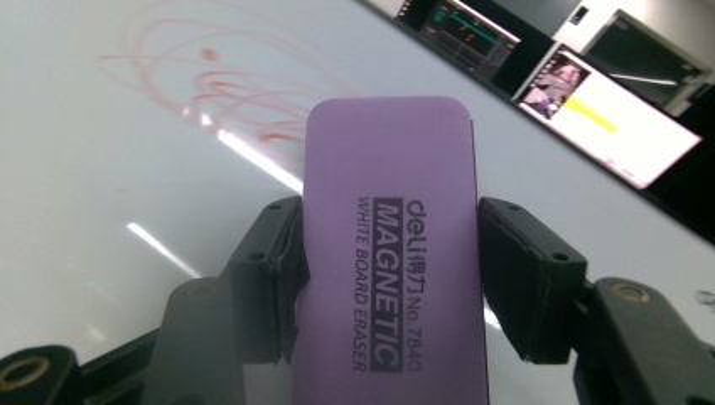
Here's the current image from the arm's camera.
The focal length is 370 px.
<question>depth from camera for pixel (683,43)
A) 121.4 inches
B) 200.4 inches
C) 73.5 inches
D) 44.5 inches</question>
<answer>A) 121.4 inches</answer>
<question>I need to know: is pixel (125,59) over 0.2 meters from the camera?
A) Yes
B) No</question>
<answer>B) No</answer>
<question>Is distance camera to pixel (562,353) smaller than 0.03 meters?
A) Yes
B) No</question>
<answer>B) No</answer>
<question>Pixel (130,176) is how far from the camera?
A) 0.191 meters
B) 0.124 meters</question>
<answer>B) 0.124 meters</answer>
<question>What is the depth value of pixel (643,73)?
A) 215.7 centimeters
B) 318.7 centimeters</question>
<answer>B) 318.7 centimeters</answer>
